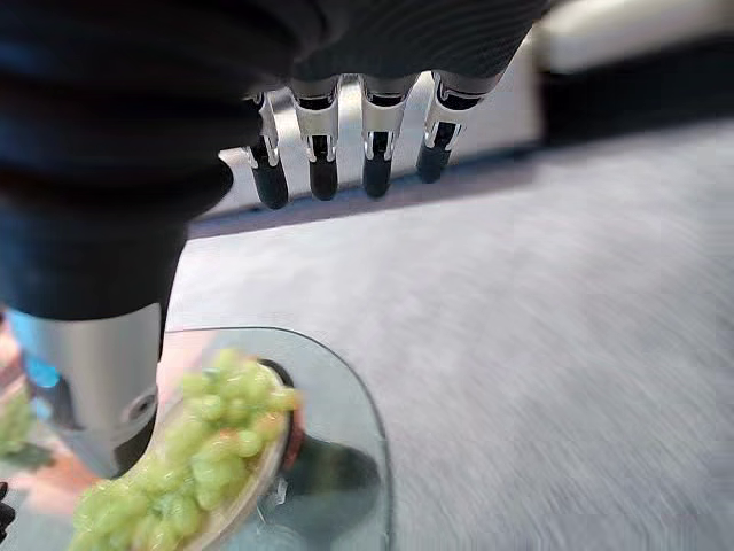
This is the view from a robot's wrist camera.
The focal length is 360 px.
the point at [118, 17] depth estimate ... 4.5 centimetres
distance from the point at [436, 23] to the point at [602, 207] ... 102.7 centimetres
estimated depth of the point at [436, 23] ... 6.5 centimetres
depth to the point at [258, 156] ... 24.1 centimetres
